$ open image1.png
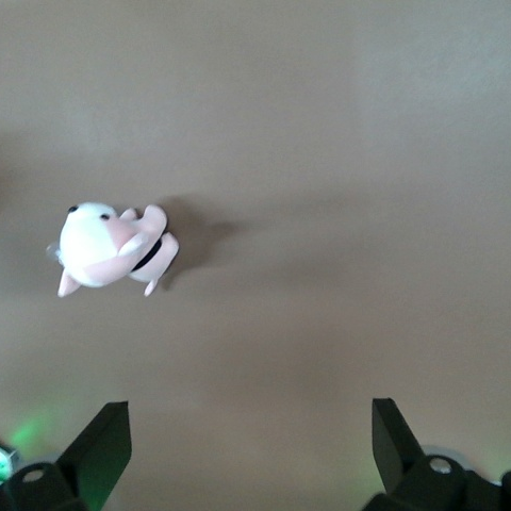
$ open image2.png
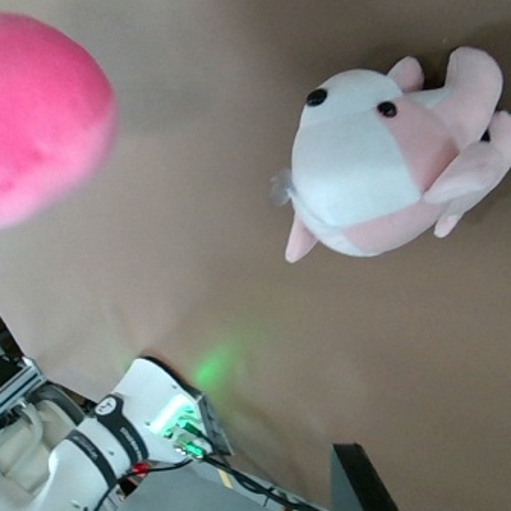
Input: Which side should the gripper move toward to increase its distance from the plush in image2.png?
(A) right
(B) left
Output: B
